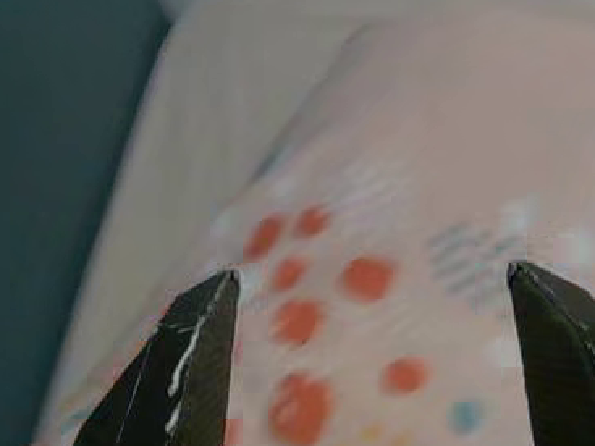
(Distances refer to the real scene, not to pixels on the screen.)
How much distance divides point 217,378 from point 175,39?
838mm

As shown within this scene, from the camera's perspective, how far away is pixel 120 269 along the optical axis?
637 millimetres

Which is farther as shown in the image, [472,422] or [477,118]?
[477,118]

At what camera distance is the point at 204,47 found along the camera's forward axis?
2.777ft

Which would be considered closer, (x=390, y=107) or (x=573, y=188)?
(x=573, y=188)

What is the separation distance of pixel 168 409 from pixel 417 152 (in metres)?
0.34

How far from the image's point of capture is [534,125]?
0.40m

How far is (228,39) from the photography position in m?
0.84

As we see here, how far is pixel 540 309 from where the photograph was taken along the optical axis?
0.10 meters

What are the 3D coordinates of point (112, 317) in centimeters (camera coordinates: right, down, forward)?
(-16.4, 8.4, 59.6)

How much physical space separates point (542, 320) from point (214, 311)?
0.05 m

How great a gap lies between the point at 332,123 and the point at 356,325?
16.9 cm

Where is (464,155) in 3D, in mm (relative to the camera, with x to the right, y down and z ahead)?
(101, -40, 392)

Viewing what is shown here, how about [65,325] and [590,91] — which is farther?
[65,325]

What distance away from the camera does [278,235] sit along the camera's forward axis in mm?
401

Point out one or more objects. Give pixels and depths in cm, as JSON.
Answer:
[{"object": "pillow", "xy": [482, 218], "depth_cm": 35.9}]

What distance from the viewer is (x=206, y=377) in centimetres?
9.3

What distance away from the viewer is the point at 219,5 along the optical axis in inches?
35.58
